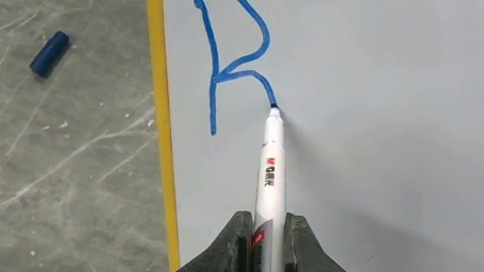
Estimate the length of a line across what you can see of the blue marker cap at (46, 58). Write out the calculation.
Physical span ~ 4.2 cm
Endpoints: (35, 74), (65, 34)
Apparent span = sqrt((65 - 35)**2 + (74 - 34)**2) = 50 px
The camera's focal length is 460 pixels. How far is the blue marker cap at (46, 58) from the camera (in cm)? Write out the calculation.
Distance = focal length * physical span / apparent span = 460 * 4.2 / 50 = 38.6 cm
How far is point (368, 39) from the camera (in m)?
0.195
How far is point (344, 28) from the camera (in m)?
0.192
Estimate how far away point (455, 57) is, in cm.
20.2
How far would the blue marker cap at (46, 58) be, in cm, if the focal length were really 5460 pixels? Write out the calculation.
Distance = focal length * physical span / apparent span = 5460 * 4.2 / 50 = 458.6 cm
